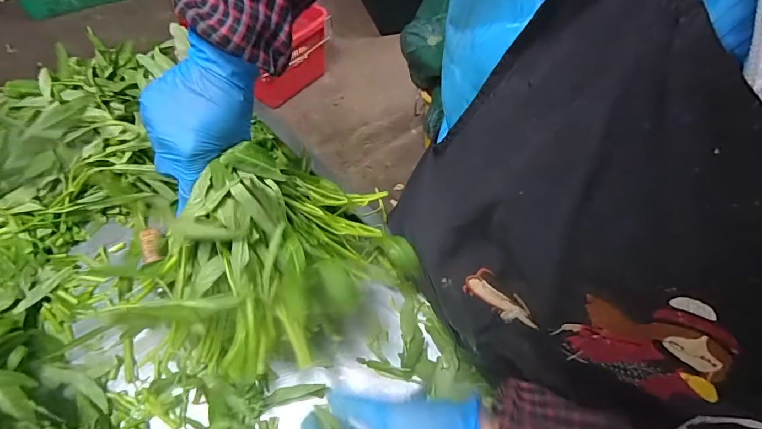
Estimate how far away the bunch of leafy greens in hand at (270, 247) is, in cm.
40.7
